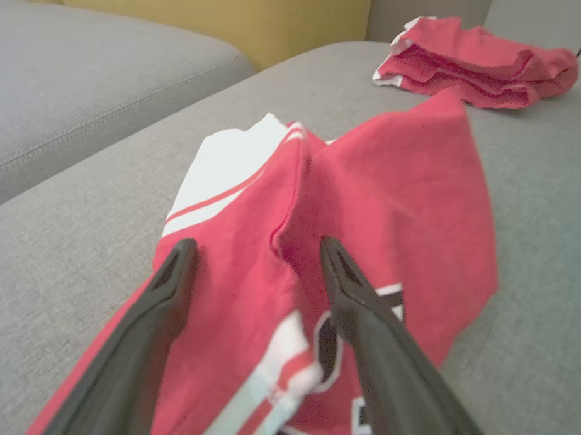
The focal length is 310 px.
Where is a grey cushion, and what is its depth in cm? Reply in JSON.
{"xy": [28, 82], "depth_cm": 45.3}
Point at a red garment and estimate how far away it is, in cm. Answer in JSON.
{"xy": [501, 72], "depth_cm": 25.7}
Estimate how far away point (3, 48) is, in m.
0.579
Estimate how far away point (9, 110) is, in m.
0.405
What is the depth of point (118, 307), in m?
0.155
